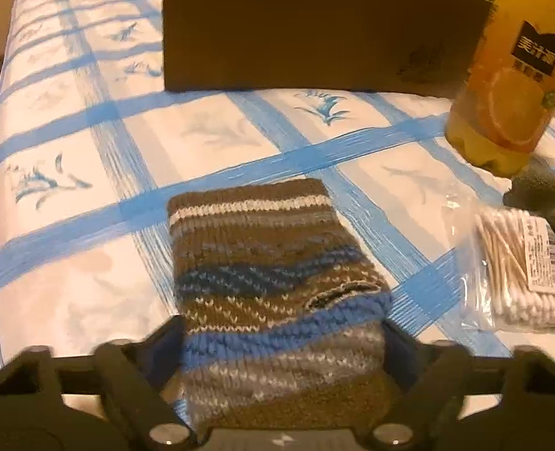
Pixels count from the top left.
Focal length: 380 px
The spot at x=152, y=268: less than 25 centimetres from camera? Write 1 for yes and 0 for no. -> 1
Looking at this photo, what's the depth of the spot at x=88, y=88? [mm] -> 290 millimetres.
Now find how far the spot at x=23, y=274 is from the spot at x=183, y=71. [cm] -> 19.6 centimetres.
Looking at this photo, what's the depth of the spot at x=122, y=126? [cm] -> 25.7 centimetres.
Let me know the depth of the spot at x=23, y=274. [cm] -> 16.6 centimetres.
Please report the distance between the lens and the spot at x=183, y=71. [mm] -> 282 millimetres.
